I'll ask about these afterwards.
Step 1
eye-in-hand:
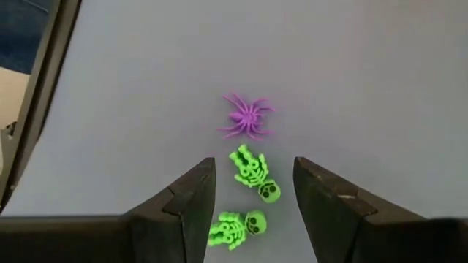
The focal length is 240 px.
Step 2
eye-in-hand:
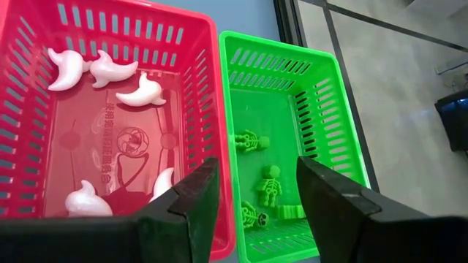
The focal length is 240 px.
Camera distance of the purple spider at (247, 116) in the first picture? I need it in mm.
136
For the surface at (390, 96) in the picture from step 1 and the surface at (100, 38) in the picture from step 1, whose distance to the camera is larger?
surface at (100, 38) in the picture from step 1
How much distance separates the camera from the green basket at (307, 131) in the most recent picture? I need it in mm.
223
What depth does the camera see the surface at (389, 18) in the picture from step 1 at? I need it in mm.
127
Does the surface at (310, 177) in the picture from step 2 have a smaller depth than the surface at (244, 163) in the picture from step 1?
yes
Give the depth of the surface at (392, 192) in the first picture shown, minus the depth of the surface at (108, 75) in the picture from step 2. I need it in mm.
-46
